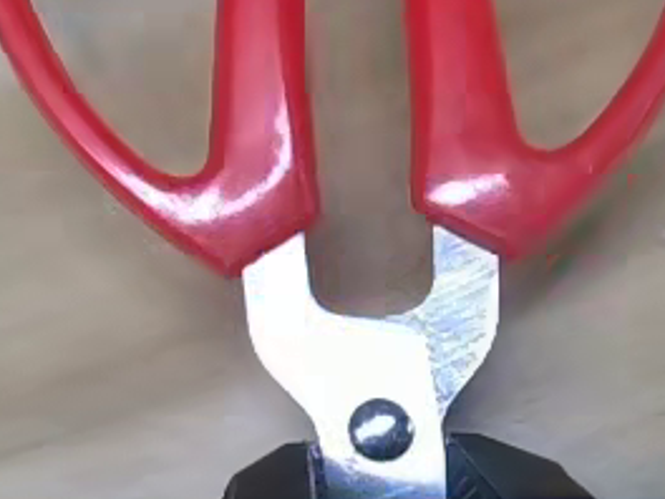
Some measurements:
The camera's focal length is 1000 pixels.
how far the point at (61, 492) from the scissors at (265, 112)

About 0.053 m.

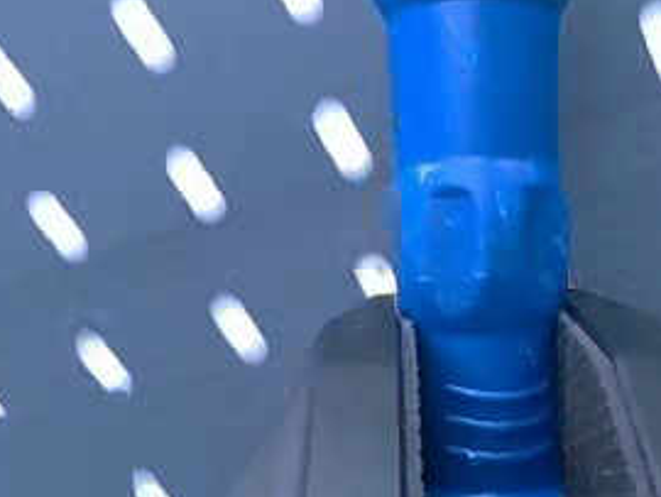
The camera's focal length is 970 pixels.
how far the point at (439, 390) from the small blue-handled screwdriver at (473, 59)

About 0.030 m.

